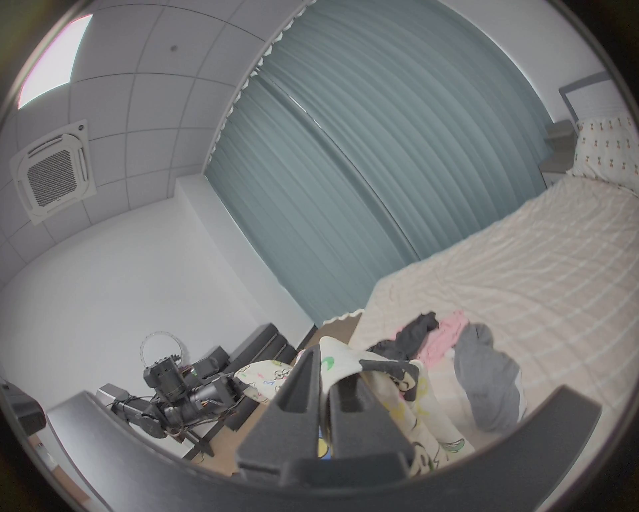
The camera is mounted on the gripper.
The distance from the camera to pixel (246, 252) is two hundred twenty centimetres.
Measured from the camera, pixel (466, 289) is fifty-nine centimetres away.
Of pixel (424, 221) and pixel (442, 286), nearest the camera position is pixel (442, 286).
